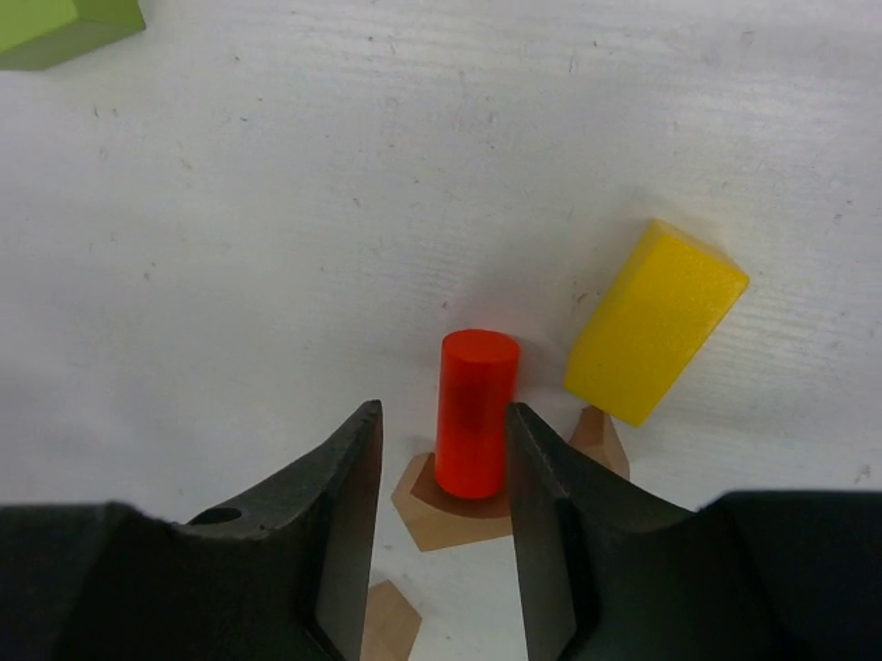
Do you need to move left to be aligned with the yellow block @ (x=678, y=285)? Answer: no
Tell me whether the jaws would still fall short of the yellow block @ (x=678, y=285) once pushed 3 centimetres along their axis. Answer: no
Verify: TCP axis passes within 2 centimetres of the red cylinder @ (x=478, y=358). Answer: yes
